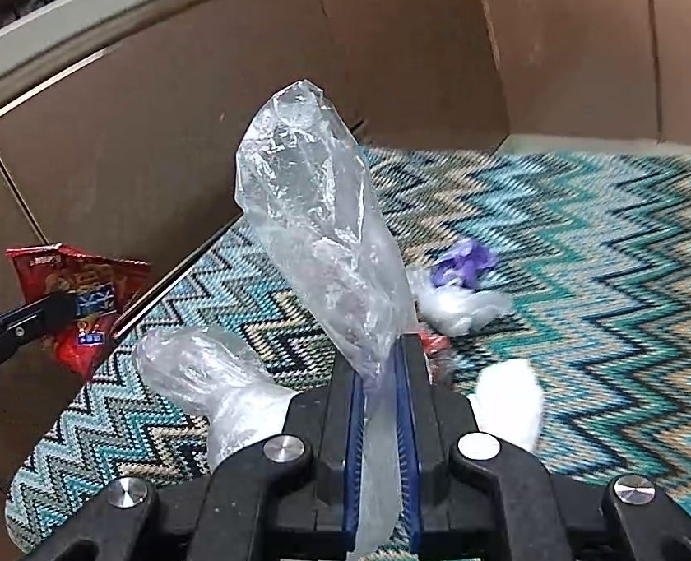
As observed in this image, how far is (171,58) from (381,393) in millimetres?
606

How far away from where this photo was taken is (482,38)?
1.172 meters

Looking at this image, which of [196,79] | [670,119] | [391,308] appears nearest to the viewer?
[391,308]

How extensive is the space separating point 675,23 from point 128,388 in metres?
1.251

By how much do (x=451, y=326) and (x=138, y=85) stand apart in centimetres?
47.3

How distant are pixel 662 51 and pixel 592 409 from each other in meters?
1.077

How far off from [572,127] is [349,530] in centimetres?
139.8

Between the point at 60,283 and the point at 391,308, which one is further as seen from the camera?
the point at 60,283

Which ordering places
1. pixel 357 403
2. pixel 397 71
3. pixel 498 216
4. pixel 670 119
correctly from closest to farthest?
pixel 357 403 → pixel 498 216 → pixel 397 71 → pixel 670 119

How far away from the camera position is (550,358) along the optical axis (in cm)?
32.2

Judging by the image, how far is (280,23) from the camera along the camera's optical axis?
695 mm

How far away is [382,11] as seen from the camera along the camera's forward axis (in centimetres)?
86.1

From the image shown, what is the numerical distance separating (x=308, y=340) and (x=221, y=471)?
1.117 ft

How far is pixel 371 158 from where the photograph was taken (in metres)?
0.616

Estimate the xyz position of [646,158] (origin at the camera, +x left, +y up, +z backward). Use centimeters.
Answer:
(-30.2, 11.6, -43.4)

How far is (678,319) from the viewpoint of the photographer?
29.9cm

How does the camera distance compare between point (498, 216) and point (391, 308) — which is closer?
point (391, 308)

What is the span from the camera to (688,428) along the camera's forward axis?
24.0 centimetres

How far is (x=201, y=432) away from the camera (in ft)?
1.220

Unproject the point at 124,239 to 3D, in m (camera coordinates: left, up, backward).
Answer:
(0.277, 0.045, -0.591)

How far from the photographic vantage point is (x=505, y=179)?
49.5 centimetres

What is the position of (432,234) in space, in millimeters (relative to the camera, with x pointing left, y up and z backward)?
(-82, 43, -472)

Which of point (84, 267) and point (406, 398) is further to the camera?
point (84, 267)
